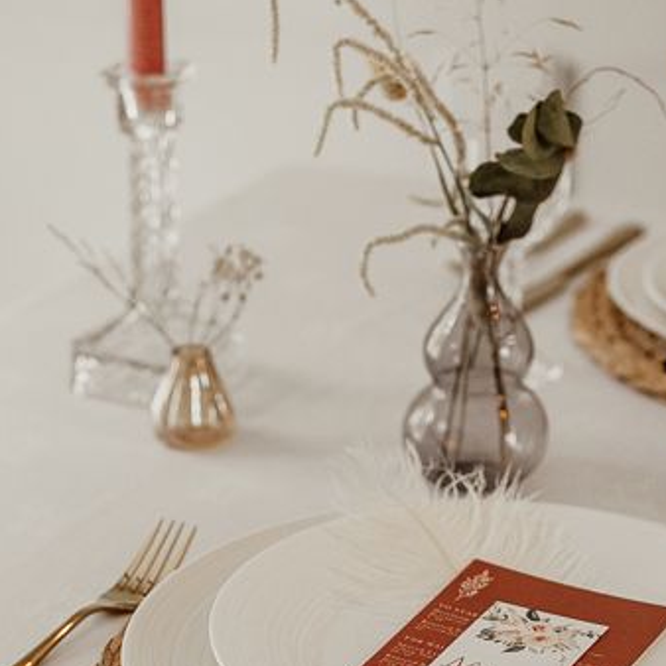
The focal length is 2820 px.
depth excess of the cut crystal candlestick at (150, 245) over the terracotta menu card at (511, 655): 0.46 m
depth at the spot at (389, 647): 1.24 m
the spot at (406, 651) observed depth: 1.24 m
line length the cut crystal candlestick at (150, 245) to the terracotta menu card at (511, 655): 0.57 m
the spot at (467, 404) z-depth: 1.46 m
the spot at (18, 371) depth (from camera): 1.64 m
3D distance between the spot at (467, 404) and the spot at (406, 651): 0.25 m
